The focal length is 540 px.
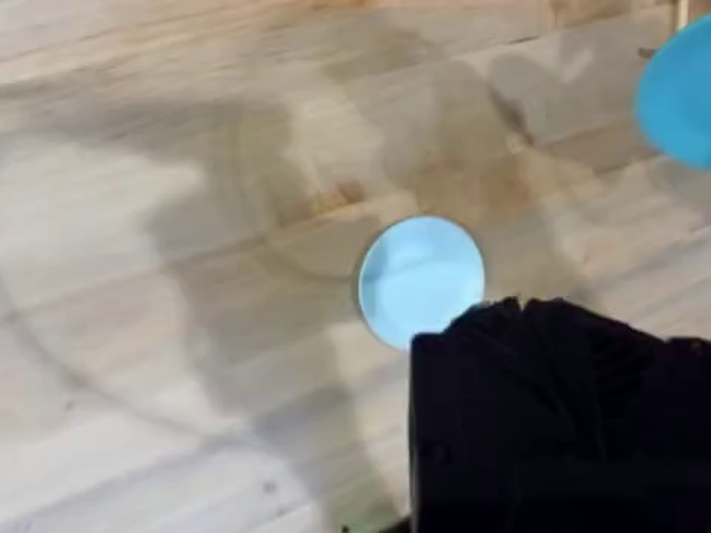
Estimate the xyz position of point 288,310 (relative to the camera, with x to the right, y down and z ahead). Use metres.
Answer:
(-0.052, 0.034, 0.430)

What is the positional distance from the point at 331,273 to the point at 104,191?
0.169 meters

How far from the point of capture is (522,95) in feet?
1.511

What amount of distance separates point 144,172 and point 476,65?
27.2cm

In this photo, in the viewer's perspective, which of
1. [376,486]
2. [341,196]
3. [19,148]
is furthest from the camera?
[376,486]

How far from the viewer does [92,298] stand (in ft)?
1.276

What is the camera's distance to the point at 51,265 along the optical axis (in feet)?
1.243

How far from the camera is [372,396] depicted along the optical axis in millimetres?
461

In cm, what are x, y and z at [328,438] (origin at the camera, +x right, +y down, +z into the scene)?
(-2.3, 14.5, 45.5)

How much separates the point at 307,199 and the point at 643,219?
0.339 metres

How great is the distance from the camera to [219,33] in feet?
1.265

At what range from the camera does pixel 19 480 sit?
1.292ft

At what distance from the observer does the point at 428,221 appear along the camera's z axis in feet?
1.461

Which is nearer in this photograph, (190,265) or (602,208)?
(190,265)

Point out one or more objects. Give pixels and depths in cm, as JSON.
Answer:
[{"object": "pale plate", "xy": [421, 277], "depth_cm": 45.3}]

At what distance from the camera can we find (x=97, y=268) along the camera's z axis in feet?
1.270

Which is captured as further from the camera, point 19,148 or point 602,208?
point 602,208

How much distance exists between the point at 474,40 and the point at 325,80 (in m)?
0.133
